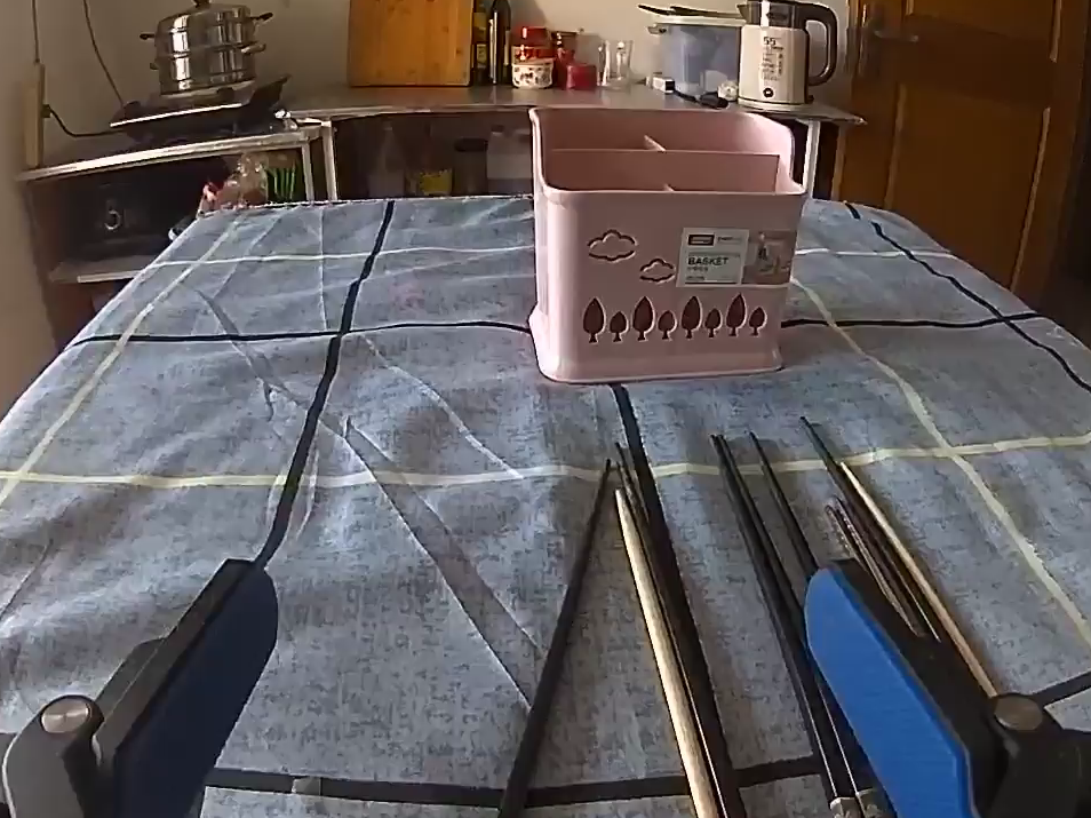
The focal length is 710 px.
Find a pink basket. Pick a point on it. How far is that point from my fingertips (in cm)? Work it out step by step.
Where the fingertips would meet: at (543, 553), depth ~ 13.1 cm
Pink basket: at (663, 216), depth ~ 35.9 cm
Ahead = object depth - fingertip depth = 35.9 - 13.1 = 22.8 cm
Right of the fingertips ~ 6.3 cm
Down from the fingertips ~ -11.5 cm
Total distance = sqrt(ahead**2 + right**2 + down**2) = sqrt(22.8**2 + 6.3**2 + (-11.5)**2) = 26.3 cm
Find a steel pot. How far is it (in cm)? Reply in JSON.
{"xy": [206, 46], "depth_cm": 128.1}
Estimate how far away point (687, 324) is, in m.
0.399
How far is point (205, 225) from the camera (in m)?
0.661
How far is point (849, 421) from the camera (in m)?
0.356
